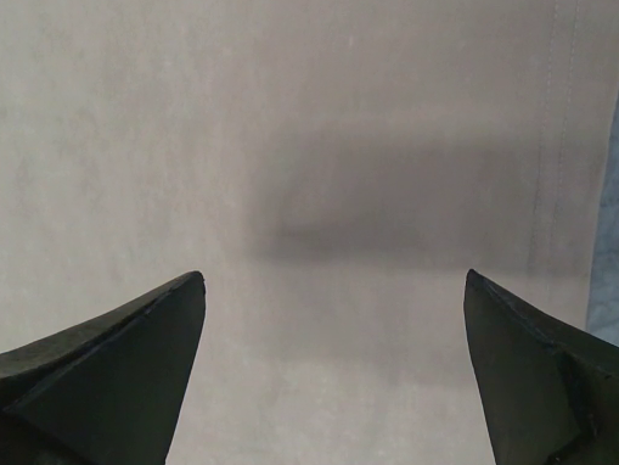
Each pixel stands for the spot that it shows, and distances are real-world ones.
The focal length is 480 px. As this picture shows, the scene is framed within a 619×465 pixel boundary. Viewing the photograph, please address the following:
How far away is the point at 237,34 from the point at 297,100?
0.092ft

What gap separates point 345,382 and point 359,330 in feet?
0.087

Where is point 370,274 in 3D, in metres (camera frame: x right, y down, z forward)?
(0.023, 0.016, 0.181)

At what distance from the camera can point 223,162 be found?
17.2cm

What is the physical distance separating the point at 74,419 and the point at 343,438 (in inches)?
5.95

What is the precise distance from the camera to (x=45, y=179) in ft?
0.604

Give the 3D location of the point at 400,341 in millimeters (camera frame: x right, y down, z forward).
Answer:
(37, 44, 190)

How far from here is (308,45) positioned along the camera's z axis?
0.154 meters

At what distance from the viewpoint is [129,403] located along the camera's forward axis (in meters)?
0.103

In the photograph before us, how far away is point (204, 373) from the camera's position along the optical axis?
0.681 ft

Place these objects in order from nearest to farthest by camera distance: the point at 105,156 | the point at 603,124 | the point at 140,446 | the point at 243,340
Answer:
the point at 140,446, the point at 603,124, the point at 105,156, the point at 243,340

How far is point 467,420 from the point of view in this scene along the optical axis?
0.199 m

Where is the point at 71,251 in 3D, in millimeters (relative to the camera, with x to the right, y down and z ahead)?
(-93, 7, 194)

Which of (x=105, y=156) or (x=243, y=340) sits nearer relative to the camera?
(x=105, y=156)

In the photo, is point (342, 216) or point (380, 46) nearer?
point (380, 46)

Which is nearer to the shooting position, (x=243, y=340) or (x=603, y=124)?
(x=603, y=124)

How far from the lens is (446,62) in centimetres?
15.0

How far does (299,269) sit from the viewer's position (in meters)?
0.184

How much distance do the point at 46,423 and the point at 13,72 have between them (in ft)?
0.460

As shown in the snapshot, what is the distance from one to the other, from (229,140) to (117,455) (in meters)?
0.105

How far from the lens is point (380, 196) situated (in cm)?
16.9

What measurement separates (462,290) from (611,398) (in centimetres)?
11.8

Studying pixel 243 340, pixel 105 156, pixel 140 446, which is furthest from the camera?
pixel 243 340
